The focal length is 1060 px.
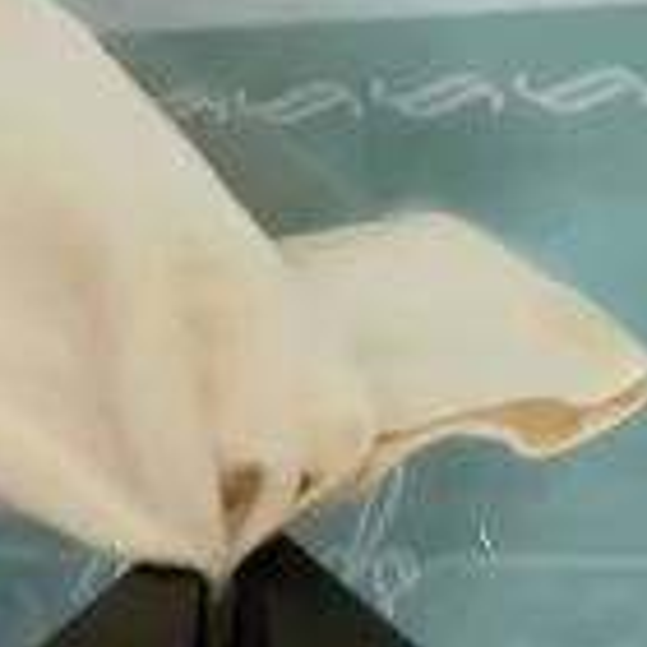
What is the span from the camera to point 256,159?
0.944 feet

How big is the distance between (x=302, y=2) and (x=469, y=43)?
0.045m

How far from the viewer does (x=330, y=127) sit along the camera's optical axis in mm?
285

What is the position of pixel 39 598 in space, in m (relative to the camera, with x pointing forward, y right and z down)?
(0.306, -0.084, 0.082)

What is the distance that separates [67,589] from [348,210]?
137 millimetres

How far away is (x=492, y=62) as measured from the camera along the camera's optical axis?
11.09 inches

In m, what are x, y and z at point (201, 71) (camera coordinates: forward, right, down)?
(0.285, -0.033, -0.068)

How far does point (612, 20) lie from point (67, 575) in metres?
0.213

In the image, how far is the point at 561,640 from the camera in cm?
29.5

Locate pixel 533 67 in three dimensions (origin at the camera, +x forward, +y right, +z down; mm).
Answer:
(281, 54, -66)

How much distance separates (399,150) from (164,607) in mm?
168

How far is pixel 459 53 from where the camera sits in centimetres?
28.2

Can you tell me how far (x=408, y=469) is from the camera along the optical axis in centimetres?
29.5

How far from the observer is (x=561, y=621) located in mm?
295

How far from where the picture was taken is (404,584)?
29.9 centimetres

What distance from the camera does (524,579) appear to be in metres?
0.296

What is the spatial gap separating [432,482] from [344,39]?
122 millimetres

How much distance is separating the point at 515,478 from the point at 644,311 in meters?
0.055
